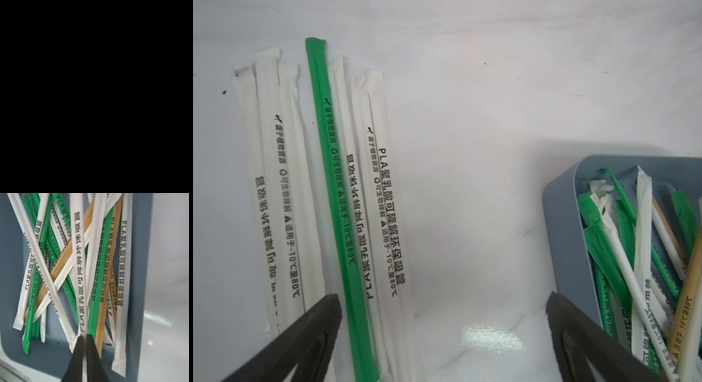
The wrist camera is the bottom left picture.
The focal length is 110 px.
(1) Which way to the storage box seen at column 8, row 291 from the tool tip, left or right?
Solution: left
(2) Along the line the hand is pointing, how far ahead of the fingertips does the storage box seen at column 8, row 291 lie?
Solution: about 7.4 centimeters
